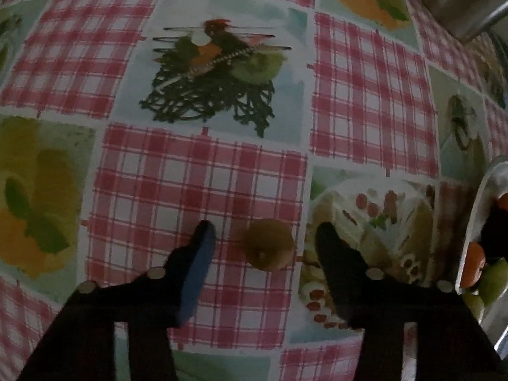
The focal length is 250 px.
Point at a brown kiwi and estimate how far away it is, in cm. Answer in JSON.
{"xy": [269, 245], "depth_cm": 11.3}
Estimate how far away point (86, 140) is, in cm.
12.2
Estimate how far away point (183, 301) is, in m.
0.059
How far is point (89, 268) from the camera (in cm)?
10.8
